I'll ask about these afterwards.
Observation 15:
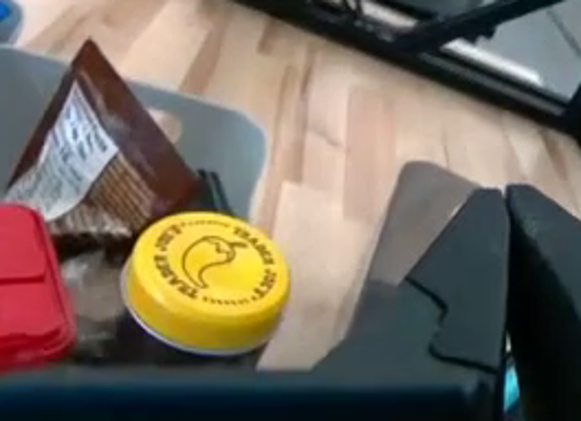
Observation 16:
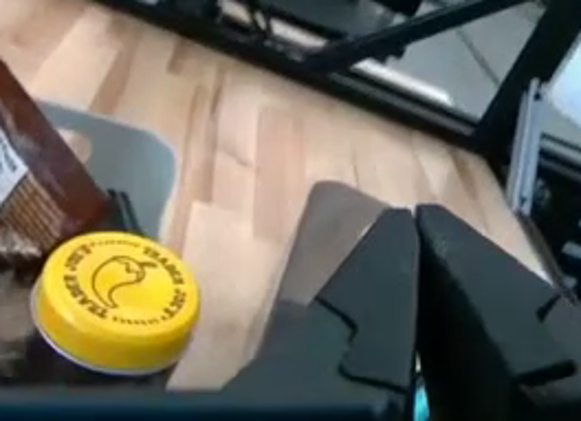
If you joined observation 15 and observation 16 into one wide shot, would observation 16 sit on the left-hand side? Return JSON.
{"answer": "no"}
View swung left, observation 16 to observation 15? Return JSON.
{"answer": "yes"}
